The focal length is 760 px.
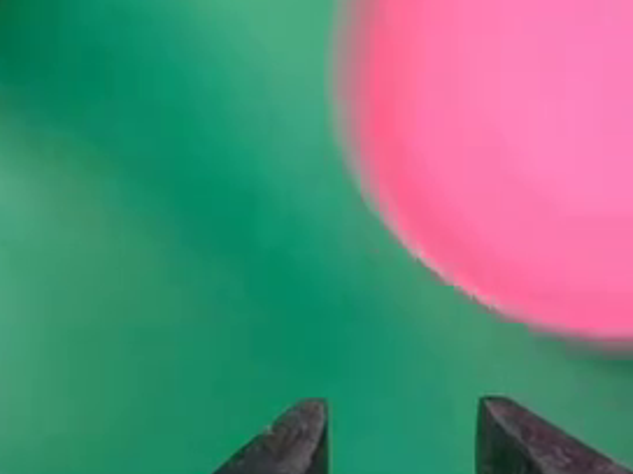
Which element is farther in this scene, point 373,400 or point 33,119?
point 33,119

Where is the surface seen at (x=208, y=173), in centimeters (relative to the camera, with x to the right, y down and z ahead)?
(-4.6, -2.7, 32.6)

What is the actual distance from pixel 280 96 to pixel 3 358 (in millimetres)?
196

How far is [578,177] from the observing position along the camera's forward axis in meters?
0.216

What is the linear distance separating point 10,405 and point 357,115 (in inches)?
9.15

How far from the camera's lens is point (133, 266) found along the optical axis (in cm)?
33.8

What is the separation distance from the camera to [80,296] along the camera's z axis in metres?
0.356

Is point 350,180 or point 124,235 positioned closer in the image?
point 350,180

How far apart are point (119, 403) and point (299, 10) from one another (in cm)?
18.1

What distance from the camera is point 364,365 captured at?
0.248m

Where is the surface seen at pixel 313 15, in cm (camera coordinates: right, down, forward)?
(-0.1, -9.0, 31.6)

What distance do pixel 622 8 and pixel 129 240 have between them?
223mm

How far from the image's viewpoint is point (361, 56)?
0.256 metres

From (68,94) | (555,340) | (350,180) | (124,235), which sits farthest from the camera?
(68,94)

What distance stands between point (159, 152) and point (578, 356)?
217mm

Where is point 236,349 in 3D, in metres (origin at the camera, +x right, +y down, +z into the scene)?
(-0.030, 0.043, 0.285)

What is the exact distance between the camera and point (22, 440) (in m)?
0.351

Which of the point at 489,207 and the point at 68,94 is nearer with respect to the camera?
the point at 489,207

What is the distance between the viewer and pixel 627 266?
0.638ft

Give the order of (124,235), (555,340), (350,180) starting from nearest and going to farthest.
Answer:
(555,340), (350,180), (124,235)

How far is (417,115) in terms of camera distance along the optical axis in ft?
0.814

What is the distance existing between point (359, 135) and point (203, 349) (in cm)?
10.9

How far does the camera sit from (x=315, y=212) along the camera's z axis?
0.282 metres
